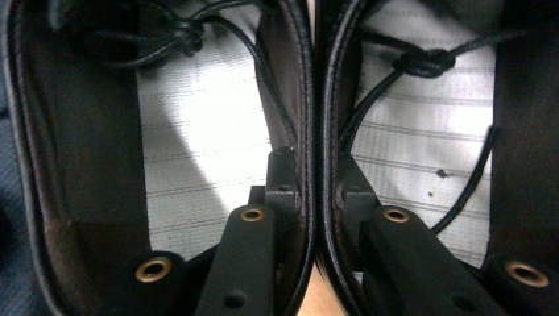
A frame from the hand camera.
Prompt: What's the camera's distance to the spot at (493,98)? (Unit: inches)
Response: 6.4 in or so.

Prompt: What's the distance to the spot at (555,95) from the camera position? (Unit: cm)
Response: Somewhere near 11.6 cm.

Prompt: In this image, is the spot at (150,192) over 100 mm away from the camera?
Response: Yes.

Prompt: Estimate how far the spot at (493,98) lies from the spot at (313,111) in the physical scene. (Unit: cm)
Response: roughly 14.2 cm

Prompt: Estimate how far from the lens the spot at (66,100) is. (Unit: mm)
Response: Depth: 111 mm.

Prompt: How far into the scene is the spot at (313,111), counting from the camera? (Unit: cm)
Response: I'd estimate 8.0 cm.

